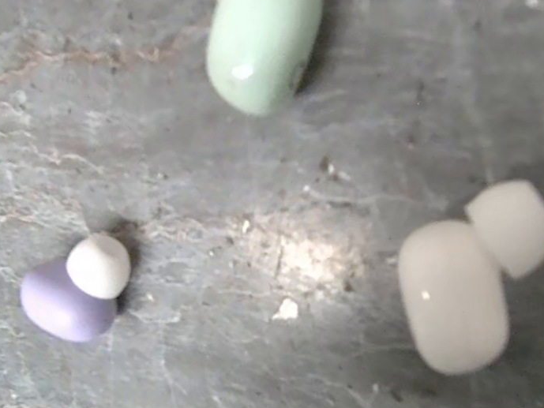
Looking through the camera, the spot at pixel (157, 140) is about 111 millimeters away.
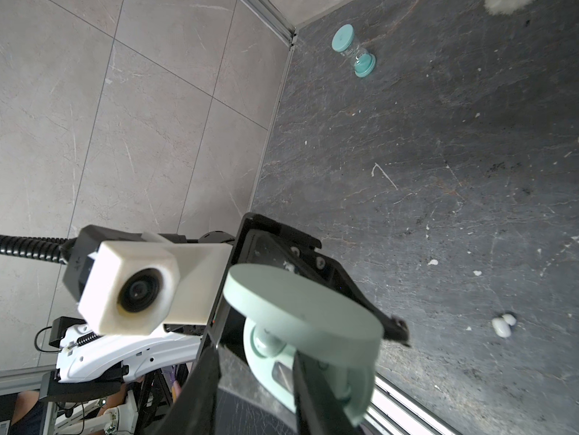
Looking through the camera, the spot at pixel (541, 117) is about 368 millimeters away.
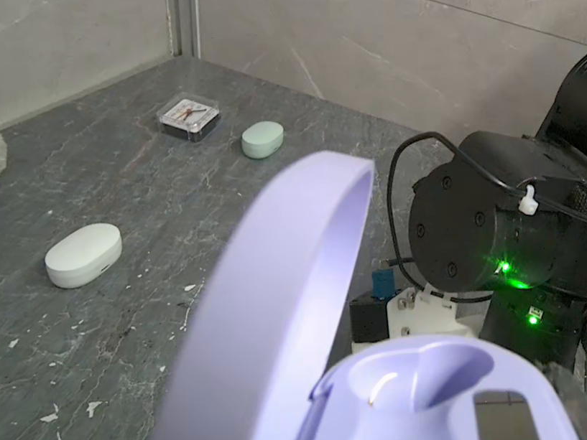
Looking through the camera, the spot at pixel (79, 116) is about 726 millimeters away.
